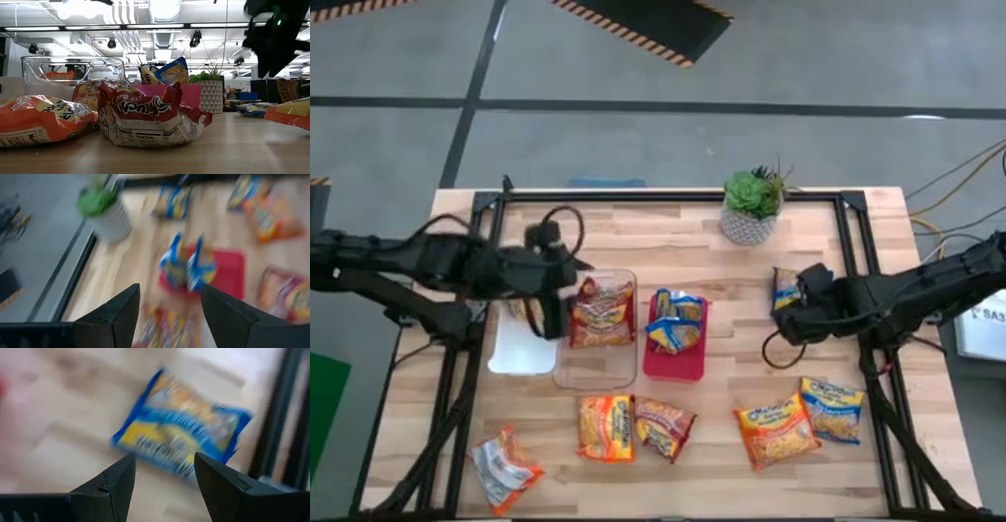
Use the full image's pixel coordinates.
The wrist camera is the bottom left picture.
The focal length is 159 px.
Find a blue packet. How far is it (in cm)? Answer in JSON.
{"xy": [182, 440], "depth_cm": 19.1}
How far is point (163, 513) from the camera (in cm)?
20.9
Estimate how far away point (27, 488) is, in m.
0.200
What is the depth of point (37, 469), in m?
0.204
